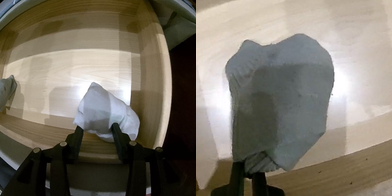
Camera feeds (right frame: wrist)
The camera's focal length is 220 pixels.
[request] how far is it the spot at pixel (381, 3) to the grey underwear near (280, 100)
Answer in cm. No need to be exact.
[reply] Roughly 14 cm.
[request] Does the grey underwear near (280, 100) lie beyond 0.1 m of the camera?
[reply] yes
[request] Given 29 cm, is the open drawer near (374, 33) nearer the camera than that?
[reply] yes
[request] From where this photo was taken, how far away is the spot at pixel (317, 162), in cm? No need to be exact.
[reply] Looks like 17 cm.
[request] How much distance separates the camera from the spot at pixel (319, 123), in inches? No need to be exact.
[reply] It's 5 in away.
